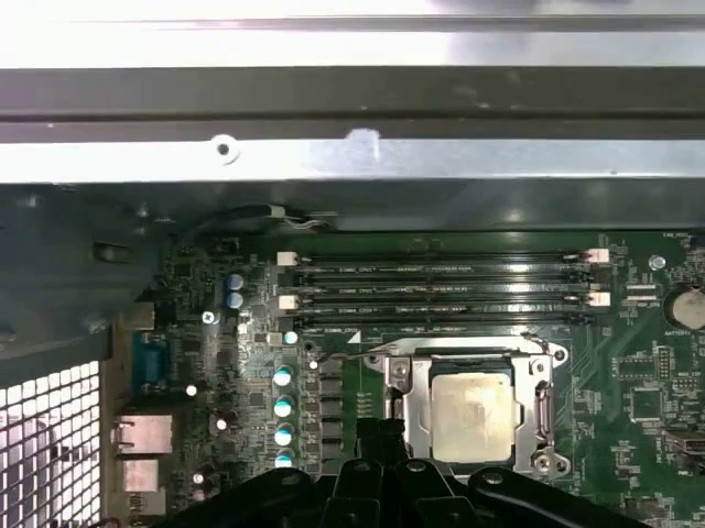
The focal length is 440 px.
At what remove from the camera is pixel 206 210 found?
16.2cm

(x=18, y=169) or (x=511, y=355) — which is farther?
(x=511, y=355)

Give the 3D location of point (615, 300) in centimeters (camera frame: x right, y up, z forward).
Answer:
(13.6, -1.6, 22.2)

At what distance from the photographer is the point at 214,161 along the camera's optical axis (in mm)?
72

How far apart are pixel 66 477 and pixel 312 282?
0.124 metres

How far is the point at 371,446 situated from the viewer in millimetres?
134

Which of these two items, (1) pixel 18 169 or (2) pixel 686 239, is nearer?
(1) pixel 18 169

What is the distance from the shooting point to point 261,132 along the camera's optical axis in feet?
0.235

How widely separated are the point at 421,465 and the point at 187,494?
0.154 meters

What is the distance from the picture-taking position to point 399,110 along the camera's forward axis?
7.1cm

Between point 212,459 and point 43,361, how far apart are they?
10.0 centimetres

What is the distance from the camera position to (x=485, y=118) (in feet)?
0.236

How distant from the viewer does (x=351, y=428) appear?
0.709 ft

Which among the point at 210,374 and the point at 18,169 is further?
the point at 210,374

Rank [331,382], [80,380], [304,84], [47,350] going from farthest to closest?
[331,382] → [80,380] → [47,350] → [304,84]

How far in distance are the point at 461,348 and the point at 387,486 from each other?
113 mm

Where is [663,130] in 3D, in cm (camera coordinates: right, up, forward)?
(5.3, 2.3, 7.3)

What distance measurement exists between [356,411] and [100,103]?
7.15 inches

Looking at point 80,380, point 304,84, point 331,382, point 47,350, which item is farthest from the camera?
point 331,382

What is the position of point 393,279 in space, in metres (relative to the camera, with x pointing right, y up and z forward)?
(0.022, -0.006, 0.218)

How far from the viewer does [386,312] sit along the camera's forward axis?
218 mm

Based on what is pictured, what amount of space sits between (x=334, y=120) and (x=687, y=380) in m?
0.244

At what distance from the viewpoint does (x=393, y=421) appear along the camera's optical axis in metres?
0.151
